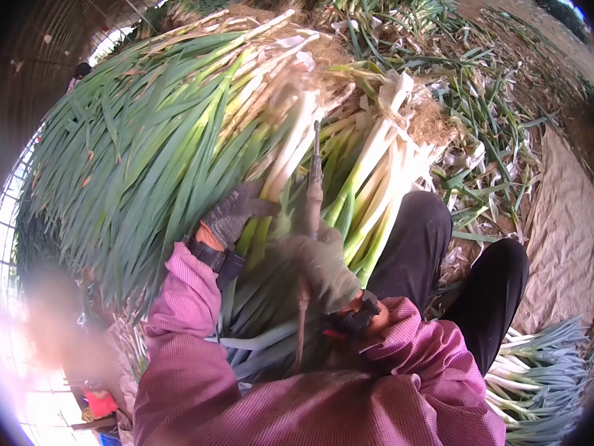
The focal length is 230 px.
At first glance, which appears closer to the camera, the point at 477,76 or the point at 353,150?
the point at 353,150

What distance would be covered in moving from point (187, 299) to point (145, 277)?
276 mm

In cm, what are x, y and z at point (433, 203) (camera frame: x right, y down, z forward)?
(25.5, -3.5, 37.1)

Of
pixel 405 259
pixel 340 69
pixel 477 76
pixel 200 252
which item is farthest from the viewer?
pixel 477 76

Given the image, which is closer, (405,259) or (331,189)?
(405,259)

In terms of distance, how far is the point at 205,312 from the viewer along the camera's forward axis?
1.096 feet

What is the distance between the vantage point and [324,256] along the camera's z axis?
0.861 ft

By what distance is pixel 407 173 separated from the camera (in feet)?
1.36

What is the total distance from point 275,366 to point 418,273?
12.18 inches

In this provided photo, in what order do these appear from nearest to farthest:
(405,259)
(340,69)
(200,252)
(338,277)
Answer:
(338,277) < (200,252) < (405,259) < (340,69)

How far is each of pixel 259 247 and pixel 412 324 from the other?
0.944ft

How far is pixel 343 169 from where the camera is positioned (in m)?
0.51

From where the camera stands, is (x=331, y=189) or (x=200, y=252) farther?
(x=331, y=189)

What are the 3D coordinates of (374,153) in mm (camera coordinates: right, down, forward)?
(147, -131, 401)

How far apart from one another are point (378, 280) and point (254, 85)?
1.599 ft

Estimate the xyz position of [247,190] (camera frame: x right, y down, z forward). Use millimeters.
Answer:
(-81, -52, 365)

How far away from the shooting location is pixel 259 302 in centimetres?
40.6

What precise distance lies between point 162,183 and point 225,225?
7.96 inches

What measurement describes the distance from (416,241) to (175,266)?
0.39 metres

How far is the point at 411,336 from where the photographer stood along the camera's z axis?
23.5 centimetres

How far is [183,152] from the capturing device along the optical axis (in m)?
0.41

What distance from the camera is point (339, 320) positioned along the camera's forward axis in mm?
279

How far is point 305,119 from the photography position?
1.220 feet
